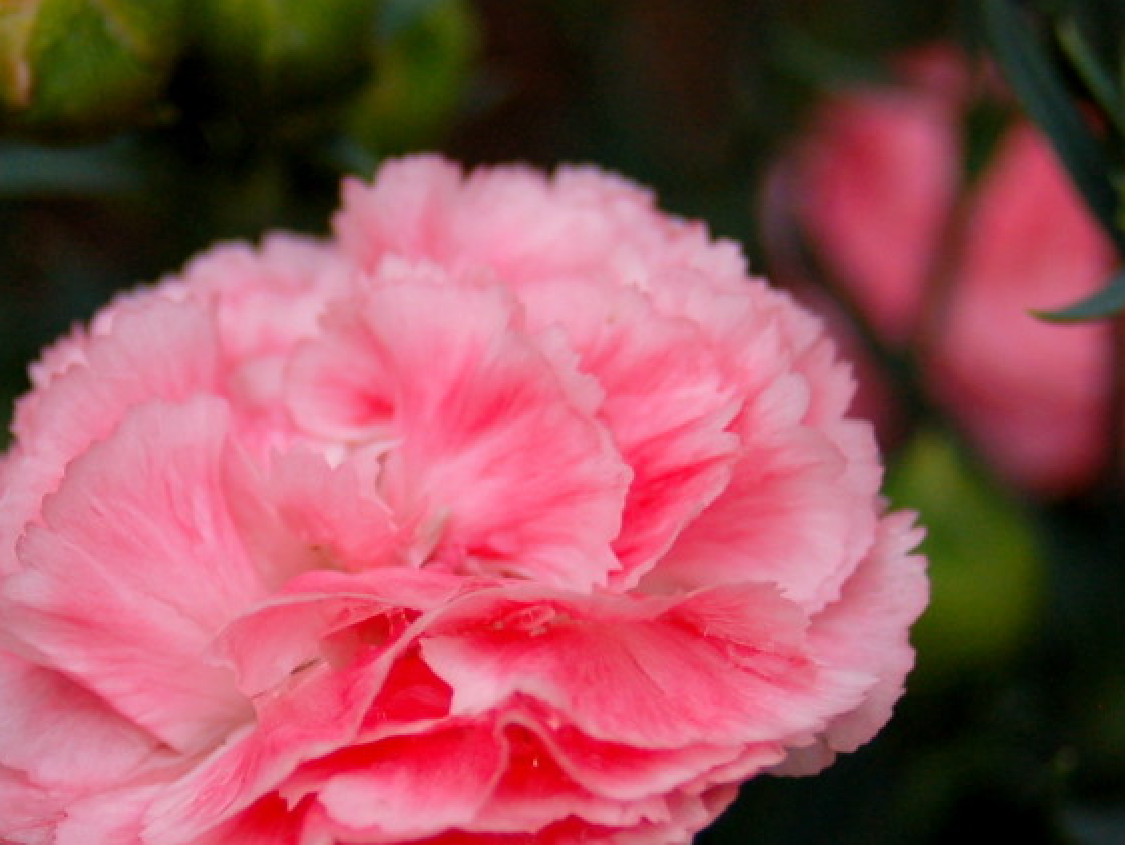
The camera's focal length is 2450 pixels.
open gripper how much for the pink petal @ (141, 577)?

0.7 inches

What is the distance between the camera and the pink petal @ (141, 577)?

5.6 inches

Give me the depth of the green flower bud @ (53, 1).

6.3 inches

